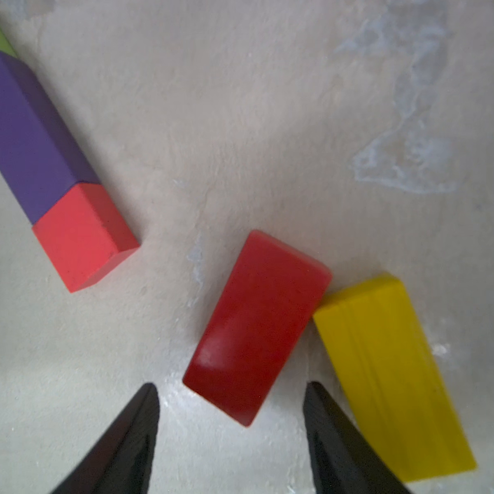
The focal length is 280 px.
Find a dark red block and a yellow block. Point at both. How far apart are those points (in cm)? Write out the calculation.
Dark red block: at (258, 325), depth ≈ 9.6 cm
Yellow block: at (392, 376), depth ≈ 8.9 cm
Difference in the image plane ≈ 4.4 cm
Depth difference = 9.6 − 8.9 = 0.7 cm
Straight-line distance = √(difference in the image plane² + depth difference²) = √(4.4² + 0.7²) = 4.5 cm
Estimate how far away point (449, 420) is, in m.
0.086
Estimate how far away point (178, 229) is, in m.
0.115
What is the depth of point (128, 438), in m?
0.071
